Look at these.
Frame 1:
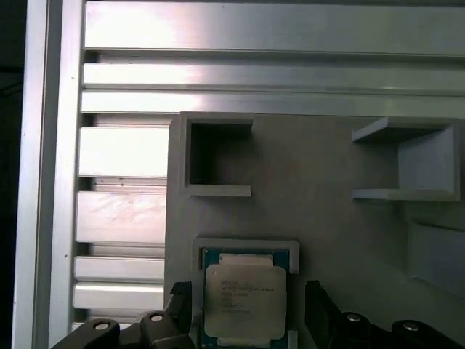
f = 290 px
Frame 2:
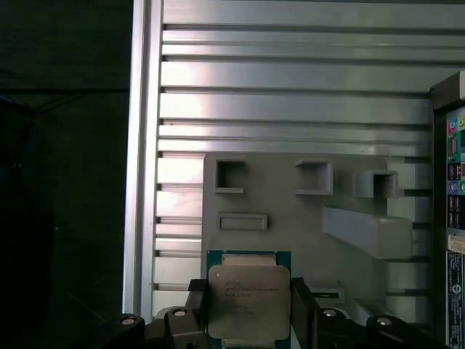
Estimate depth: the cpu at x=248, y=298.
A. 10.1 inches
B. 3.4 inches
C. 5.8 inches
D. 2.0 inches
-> C
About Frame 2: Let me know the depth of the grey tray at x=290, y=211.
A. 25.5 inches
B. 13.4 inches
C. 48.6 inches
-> B
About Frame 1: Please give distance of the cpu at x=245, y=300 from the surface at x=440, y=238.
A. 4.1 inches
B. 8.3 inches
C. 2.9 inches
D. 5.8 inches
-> A
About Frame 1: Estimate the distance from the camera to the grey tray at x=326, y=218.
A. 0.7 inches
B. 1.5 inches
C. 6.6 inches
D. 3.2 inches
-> C
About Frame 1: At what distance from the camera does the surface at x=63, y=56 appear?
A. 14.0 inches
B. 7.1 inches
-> B
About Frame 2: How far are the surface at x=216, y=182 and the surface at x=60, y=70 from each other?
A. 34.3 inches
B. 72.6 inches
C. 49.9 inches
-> C
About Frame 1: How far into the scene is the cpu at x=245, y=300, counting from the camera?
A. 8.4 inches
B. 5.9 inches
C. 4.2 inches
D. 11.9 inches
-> B
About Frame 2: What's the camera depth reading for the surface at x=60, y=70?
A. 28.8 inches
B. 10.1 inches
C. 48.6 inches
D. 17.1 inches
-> C
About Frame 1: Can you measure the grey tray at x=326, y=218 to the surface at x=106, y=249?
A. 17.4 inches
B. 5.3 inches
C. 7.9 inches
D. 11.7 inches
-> B
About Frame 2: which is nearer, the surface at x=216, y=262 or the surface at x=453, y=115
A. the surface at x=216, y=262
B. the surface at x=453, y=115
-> A
